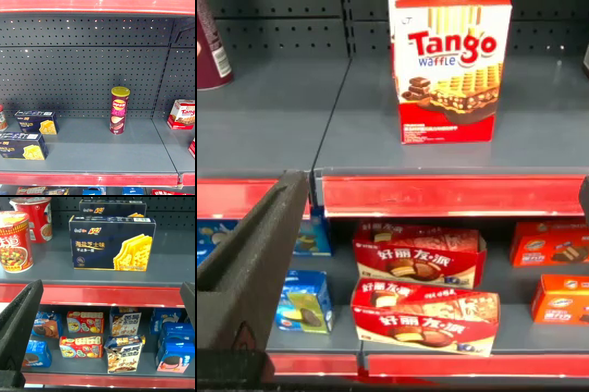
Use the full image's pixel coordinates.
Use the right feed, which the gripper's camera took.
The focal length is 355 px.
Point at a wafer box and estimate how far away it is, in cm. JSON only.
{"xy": [449, 71], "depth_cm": 31.7}
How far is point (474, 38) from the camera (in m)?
0.300
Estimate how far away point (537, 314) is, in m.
0.594
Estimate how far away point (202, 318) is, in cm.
6.6
